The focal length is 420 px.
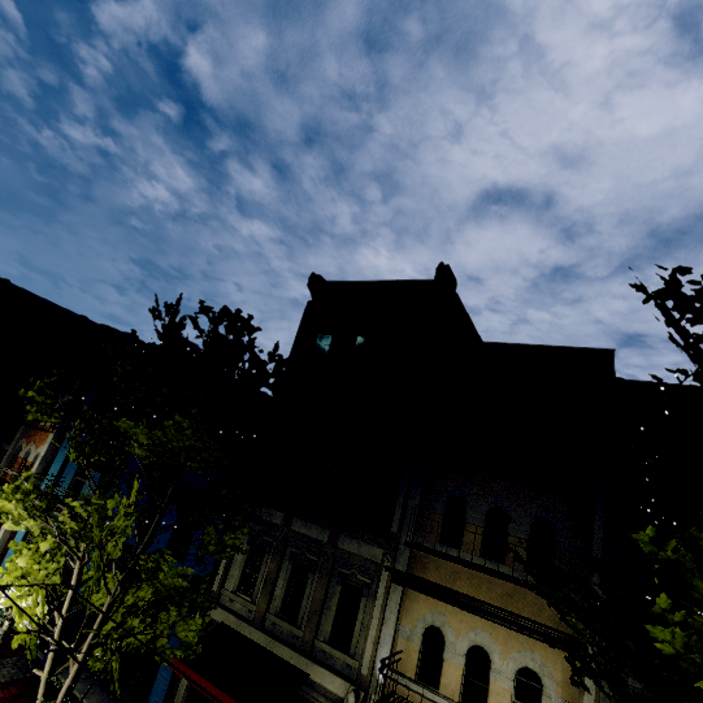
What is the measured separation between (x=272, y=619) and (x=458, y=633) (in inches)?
194

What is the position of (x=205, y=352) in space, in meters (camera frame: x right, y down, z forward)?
(-3.60, -0.04, 10.29)

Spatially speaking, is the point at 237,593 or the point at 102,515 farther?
the point at 237,593

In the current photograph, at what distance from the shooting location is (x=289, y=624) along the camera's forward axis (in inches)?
439

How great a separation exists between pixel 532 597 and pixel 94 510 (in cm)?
963

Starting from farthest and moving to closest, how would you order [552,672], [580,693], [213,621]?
[213,621] > [552,672] > [580,693]

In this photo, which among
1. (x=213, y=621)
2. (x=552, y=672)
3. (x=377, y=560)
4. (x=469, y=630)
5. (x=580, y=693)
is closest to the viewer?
(x=580, y=693)

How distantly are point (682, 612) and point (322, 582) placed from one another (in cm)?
861

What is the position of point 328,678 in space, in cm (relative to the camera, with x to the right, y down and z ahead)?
(-54, 739, 995)

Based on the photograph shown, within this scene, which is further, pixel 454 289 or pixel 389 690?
pixel 454 289

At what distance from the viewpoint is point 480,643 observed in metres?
9.15

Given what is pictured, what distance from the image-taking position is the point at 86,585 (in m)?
11.1

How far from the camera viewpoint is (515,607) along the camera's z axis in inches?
359

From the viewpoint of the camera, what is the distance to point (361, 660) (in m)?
9.91

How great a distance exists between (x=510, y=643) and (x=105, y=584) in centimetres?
893

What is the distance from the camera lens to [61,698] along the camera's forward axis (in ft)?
30.7

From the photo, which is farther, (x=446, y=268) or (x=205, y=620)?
(x=446, y=268)

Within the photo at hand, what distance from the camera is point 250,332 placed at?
10.4 meters

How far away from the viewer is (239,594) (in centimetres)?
1220

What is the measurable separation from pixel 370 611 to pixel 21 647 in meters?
12.9

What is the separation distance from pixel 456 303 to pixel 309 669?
1058 centimetres

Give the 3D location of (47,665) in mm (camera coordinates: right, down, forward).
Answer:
(-6792, 6938, 9713)

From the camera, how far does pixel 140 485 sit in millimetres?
15551
